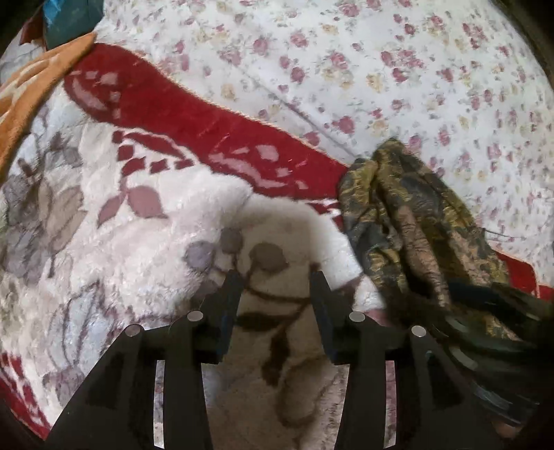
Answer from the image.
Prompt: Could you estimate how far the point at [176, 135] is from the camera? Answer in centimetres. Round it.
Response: About 22 cm

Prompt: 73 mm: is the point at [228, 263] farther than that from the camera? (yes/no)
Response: Yes

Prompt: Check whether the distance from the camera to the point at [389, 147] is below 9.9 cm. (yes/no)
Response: No

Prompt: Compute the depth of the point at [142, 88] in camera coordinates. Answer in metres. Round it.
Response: About 0.20 m

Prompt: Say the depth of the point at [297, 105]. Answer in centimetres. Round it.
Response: About 25 cm

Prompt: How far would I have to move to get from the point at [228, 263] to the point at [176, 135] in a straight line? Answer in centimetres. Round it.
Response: About 18 cm

